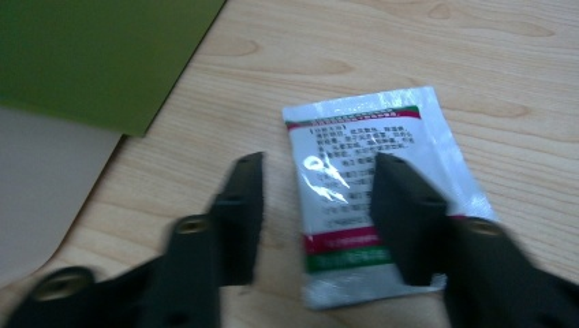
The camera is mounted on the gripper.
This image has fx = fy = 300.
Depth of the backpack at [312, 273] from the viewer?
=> This photo doesn't show any backpack.
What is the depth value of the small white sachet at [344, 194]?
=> 11.2 cm, roughly.
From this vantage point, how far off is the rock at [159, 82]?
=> This photo doesn't show any rock.
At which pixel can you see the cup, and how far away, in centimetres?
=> I don't see any cup in this image.
